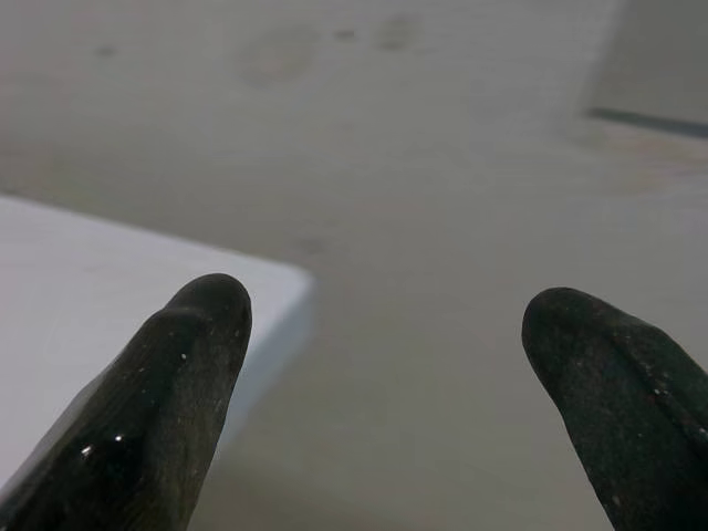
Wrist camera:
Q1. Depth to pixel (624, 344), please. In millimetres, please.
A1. 71 mm

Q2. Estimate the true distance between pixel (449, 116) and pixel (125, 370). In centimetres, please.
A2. 32 cm

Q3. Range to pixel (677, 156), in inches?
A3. 12 in

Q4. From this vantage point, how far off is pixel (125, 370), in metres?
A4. 0.06 m

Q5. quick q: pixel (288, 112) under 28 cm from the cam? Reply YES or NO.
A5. NO

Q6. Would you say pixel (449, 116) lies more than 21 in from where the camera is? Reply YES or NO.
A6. NO

